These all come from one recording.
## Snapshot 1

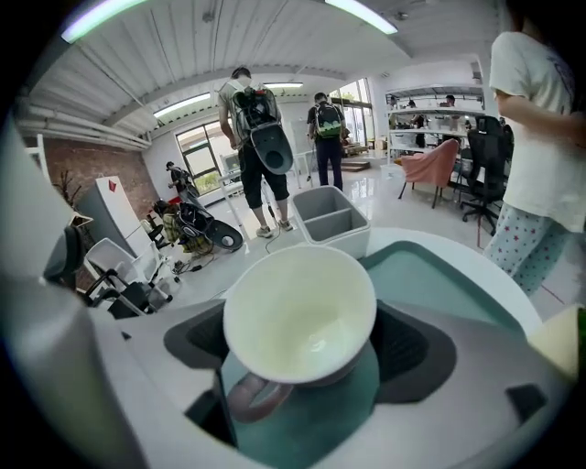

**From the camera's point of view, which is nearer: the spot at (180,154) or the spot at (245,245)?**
spot at (245,245)

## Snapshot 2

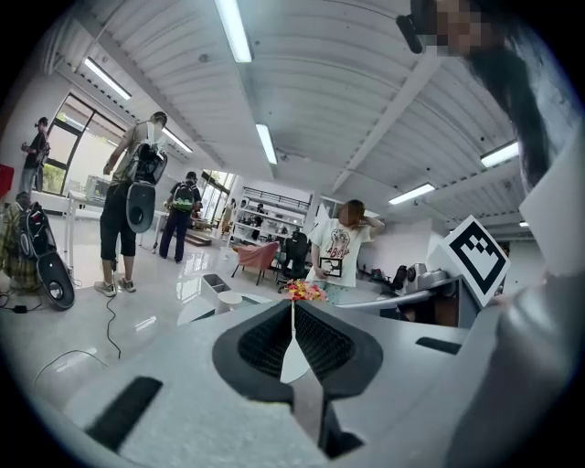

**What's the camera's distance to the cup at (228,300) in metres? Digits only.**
0.39

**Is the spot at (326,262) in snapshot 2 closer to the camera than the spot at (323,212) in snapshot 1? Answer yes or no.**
no

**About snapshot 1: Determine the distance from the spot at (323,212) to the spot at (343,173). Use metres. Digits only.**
3.62

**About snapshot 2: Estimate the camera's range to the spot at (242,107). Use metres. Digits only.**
1.76

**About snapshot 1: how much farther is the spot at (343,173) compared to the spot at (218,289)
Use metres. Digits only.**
2.25

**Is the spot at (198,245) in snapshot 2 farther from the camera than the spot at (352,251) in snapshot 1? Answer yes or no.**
yes

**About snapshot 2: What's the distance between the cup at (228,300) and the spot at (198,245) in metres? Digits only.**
3.95

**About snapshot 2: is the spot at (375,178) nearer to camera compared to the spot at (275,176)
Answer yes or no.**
yes

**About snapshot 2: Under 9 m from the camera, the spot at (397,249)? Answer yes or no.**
yes

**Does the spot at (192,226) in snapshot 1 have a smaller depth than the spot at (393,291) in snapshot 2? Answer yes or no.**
yes

